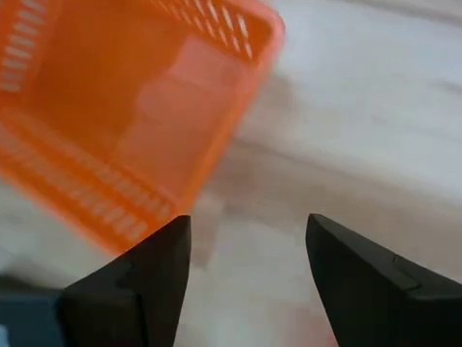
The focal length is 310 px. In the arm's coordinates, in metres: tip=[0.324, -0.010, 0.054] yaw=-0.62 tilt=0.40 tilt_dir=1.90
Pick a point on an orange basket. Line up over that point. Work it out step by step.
Orange basket: at (89, 92)
Going straight down, the gripper lands at: (277, 193)
Error right in the picture ≈ -0.118 m
Error up in the picture ≈ 0.058 m
Picture right, in the arm's axes = (cos(yaw), sin(yaw)) = (cos(-0.62), sin(-0.62)) = (0.814, -0.581)
Picture up, in the arm's axes = (-sin(yaw), cos(yaw)) = (0.581, 0.814)
Move = error right * picture right + error up * picture up = -0.118 * (0.814, -0.581) + 0.058 * (0.581, 0.814) = (-0.062, 0.116) m
Target = tip + move = (0.324, -0.010) + (-0.062, 0.116) = (0.262, 0.106) m
Length of the move = sqrt((-0.062)^2 + 0.116^2) = 0.132 m
Already lined up (within 0.02 m)? 0.132 >= 0.02, so no
